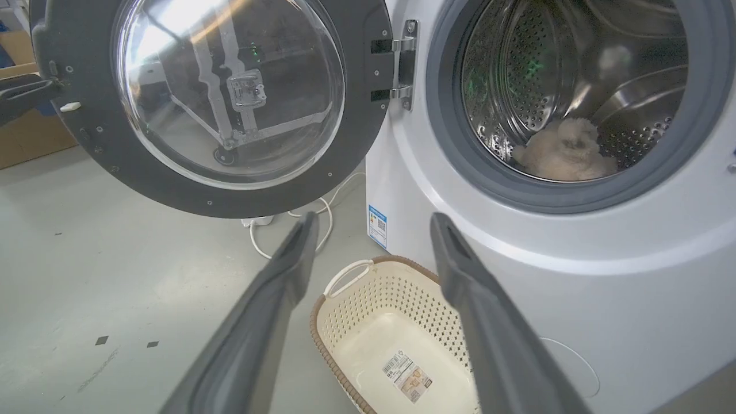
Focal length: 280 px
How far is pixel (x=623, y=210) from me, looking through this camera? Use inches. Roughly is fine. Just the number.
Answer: 12
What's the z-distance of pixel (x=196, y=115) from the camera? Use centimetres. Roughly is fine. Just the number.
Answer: 34
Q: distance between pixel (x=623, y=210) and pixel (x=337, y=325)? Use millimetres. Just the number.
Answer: 480
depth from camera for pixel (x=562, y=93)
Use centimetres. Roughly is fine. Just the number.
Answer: 63
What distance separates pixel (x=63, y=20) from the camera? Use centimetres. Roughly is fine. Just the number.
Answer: 29
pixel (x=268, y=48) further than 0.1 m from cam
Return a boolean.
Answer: true
